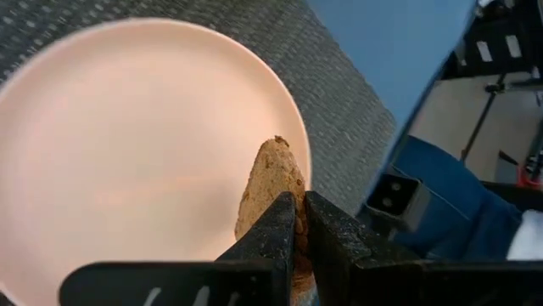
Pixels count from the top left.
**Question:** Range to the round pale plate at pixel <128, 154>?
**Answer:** 154 millimeters.

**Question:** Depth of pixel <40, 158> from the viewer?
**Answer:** 131 millimeters.

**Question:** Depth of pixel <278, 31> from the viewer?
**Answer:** 205 millimeters.

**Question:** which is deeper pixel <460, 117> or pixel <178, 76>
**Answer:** Pixel <460, 117>.

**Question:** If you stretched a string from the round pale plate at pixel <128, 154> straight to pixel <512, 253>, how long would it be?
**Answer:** 592 millimeters.

